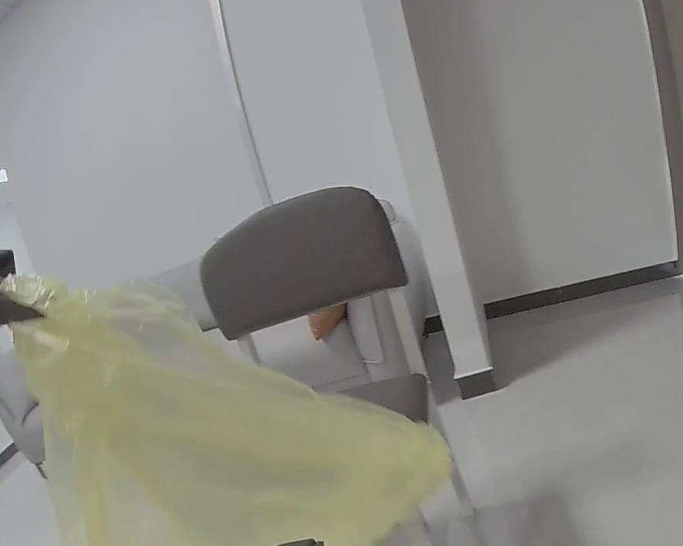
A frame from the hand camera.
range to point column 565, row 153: 173 cm.
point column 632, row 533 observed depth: 56 cm.
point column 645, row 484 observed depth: 66 cm.
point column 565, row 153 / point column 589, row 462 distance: 149 cm.
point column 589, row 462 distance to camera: 82 cm.
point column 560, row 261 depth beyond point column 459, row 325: 51 cm.
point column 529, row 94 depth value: 173 cm.
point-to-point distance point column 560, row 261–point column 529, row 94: 84 cm.
